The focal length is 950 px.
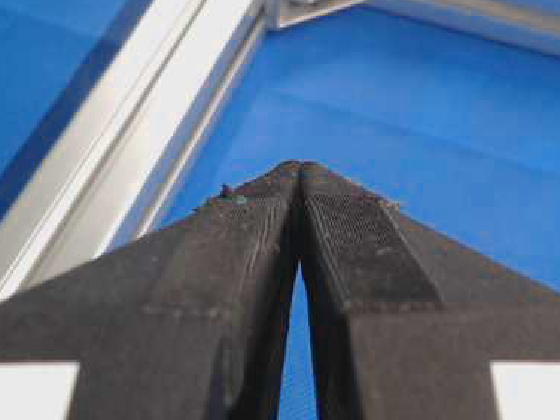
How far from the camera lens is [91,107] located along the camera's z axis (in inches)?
10.59

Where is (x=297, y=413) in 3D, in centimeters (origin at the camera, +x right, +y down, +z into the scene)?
(0.4, 5.1, 24.0)

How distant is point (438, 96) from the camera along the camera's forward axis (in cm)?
31.3

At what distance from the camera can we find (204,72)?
11.16 inches

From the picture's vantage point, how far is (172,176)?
0.276m

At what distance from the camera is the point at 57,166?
255 mm

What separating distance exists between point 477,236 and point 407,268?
192mm

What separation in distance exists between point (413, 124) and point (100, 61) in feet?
0.347

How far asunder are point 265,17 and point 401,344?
0.845 feet

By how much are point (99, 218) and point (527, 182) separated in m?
0.132

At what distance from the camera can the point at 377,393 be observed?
0.070 metres

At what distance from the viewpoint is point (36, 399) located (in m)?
0.069

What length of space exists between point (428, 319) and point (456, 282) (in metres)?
0.012

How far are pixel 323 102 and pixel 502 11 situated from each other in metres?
0.073

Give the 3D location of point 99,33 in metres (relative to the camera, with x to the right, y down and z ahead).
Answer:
(-0.062, -0.060, 0.322)

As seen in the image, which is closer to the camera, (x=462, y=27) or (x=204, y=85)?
(x=204, y=85)

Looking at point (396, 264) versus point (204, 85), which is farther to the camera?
point (204, 85)

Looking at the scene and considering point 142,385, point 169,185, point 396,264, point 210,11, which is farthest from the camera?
point 210,11

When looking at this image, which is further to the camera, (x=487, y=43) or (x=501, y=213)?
(x=487, y=43)

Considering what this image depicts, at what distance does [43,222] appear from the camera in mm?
244

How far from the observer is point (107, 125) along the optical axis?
26.7 cm

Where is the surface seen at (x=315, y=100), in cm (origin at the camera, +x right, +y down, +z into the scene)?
(1.1, -3.6, 30.9)

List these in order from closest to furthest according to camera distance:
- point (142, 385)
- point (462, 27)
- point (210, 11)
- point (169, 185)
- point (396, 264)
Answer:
point (142, 385) < point (396, 264) < point (169, 185) < point (210, 11) < point (462, 27)
